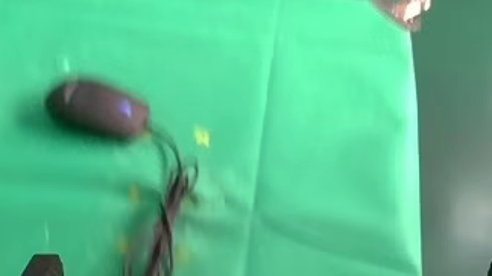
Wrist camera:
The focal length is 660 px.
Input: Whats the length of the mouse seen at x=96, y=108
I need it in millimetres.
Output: That's around 94 millimetres.
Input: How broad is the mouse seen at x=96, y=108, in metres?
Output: Maybe 0.046 metres.
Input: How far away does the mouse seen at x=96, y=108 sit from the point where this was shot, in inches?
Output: Around 23.6 inches.
